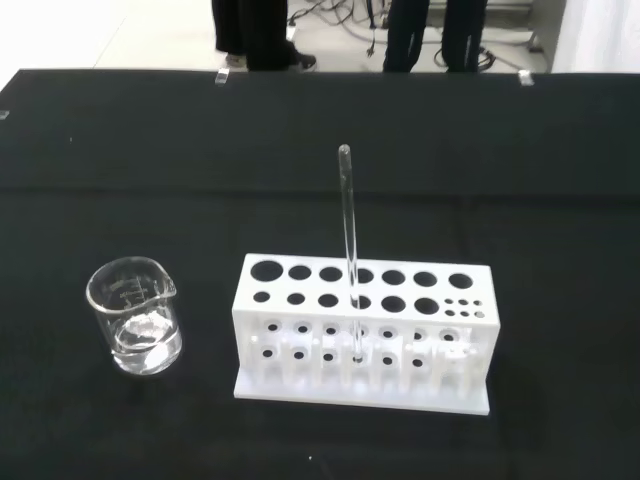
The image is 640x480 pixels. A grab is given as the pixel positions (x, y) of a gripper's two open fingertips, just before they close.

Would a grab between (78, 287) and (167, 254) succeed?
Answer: No

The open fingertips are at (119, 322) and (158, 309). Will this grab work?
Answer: No

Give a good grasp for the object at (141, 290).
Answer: [[83, 321], [184, 287]]

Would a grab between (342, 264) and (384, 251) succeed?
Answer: No

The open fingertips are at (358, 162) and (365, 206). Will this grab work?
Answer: Yes

